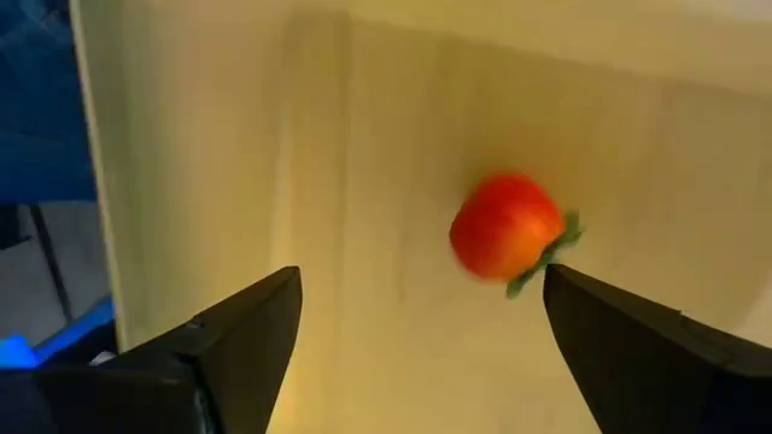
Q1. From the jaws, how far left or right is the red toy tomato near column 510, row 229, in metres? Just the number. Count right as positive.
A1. +0.026

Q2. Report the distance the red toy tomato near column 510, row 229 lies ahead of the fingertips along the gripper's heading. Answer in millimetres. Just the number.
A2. 12

